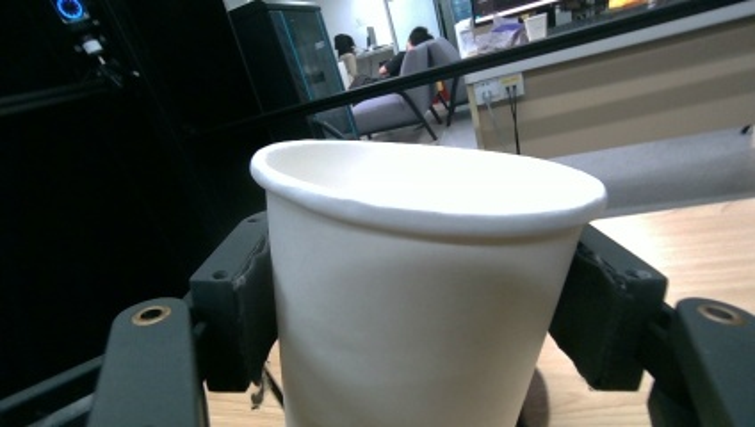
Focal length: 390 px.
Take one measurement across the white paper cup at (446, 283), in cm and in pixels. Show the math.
Actual size ≈ 5.2 cm
Opposite edges: (276, 283), (561, 283)
Apparent size = 561 - 276 = 285 px
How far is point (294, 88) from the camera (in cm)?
139.9
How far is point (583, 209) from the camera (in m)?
0.061
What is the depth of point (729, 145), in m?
1.849
